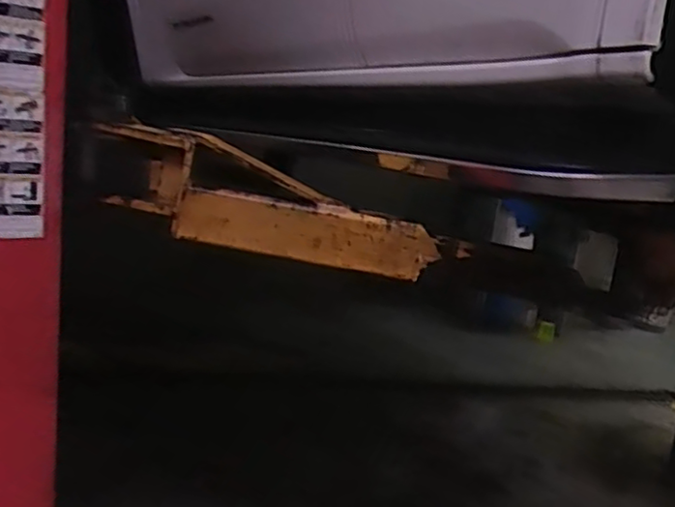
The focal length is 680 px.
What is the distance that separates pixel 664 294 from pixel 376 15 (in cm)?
104.9

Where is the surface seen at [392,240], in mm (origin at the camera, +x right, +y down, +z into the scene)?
(92, -22, 1139)

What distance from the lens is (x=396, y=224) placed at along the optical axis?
3.746 ft

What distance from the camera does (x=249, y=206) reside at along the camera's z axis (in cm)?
113.0

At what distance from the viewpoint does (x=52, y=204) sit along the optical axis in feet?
4.274

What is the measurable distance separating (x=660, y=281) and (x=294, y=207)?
628mm

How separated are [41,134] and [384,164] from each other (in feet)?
2.000

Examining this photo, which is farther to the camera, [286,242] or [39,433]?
[39,433]

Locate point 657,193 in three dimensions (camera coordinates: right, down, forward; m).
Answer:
(0.414, -0.077, 0.880)

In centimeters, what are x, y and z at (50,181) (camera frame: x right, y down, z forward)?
(-54.2, -13.6, 128.4)

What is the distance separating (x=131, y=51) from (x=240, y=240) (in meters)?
1.488

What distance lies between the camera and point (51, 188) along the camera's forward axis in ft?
4.222

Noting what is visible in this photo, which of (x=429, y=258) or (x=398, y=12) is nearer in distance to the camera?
(x=429, y=258)

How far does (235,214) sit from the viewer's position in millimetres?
1146

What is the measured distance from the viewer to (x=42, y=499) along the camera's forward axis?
1.318 meters

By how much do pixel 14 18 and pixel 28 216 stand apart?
0.356 m

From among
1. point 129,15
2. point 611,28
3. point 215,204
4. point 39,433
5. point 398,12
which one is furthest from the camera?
point 129,15

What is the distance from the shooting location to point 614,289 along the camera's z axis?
1193 mm

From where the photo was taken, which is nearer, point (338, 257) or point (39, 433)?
point (338, 257)

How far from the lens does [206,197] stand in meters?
1.144

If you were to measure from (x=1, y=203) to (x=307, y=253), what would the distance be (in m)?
0.532

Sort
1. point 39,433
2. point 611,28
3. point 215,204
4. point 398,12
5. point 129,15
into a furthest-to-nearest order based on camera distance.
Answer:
point 129,15
point 398,12
point 39,433
point 215,204
point 611,28

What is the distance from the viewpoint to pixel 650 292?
116.9 cm
